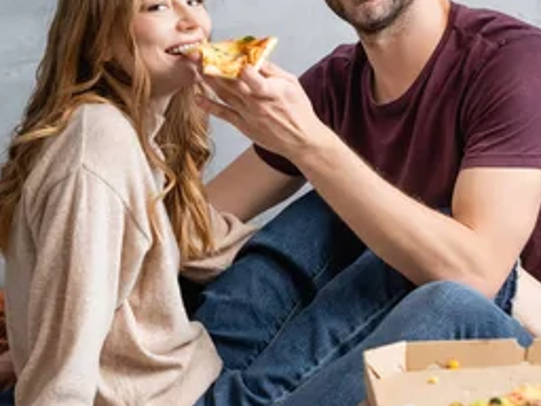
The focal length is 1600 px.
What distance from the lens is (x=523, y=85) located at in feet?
7.75

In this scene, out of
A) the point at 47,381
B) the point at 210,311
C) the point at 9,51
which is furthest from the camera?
the point at 9,51

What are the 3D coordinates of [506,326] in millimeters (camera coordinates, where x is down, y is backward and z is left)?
(162, -2116, -309)

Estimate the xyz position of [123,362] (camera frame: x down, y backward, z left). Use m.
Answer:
(0.21, -2.16, 0.20)

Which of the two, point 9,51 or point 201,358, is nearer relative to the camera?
point 201,358

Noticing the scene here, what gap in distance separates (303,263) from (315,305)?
158 millimetres

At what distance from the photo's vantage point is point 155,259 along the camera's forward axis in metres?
2.18

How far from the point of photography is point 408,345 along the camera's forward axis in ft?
5.33

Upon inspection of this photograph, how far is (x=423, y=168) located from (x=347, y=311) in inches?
11.9

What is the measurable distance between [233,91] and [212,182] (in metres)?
0.57

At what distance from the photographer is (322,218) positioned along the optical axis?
8.32 feet

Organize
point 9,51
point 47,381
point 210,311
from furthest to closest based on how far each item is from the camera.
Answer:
point 9,51 > point 210,311 > point 47,381

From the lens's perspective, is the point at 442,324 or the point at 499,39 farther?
the point at 499,39

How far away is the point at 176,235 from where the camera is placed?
2.37 meters

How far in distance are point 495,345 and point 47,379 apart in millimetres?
652

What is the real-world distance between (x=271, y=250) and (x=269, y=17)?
72cm

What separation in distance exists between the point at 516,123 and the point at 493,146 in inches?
2.0

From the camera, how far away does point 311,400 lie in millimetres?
2075

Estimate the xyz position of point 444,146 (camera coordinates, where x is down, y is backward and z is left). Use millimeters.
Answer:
(-86, -2465, -267)

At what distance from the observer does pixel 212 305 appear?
2.44 m

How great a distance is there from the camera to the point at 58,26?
91.1 inches

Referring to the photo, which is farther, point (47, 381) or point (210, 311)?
point (210, 311)

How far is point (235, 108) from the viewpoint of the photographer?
2218mm
